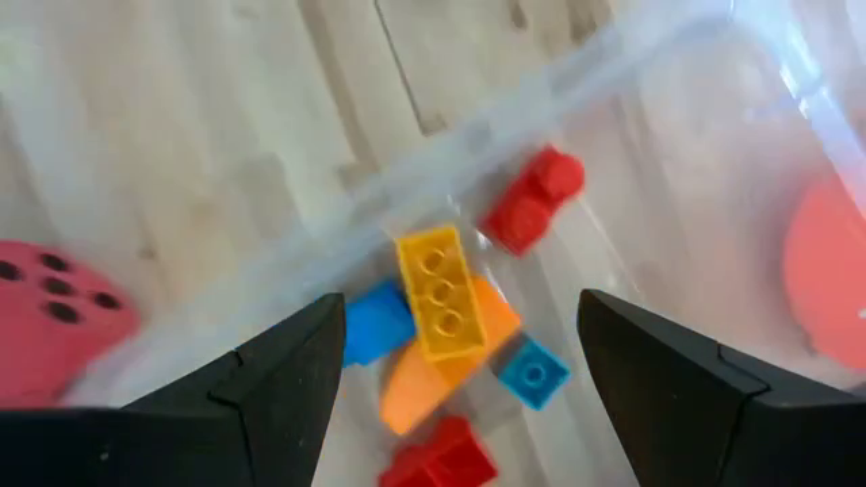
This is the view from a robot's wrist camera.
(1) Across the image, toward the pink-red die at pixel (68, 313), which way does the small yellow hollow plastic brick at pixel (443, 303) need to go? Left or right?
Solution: left
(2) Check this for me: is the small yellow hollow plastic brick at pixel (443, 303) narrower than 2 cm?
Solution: no
